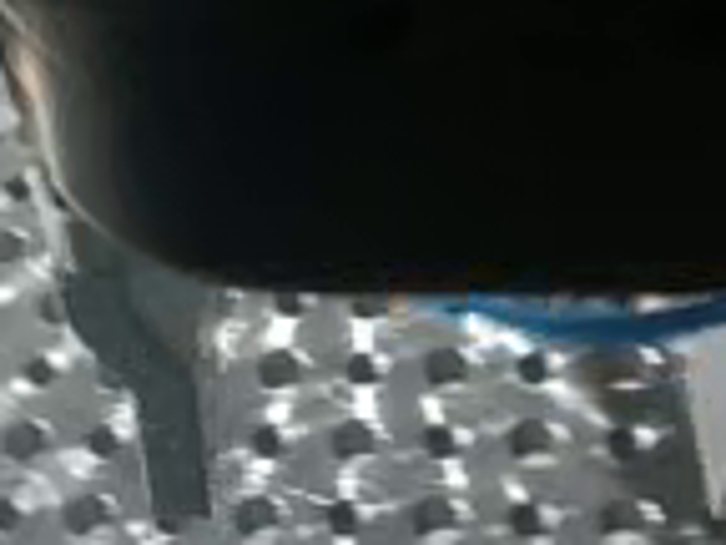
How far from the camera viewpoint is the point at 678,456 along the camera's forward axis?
22.9 centimetres

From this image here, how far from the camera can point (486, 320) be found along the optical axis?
0.250 meters

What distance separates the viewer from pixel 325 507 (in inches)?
9.25

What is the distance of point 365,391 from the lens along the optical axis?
24.8 cm

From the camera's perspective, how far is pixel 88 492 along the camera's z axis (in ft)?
0.803

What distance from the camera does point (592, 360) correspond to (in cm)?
24.3

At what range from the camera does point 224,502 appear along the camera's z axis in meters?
0.239

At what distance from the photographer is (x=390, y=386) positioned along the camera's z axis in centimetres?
24.7
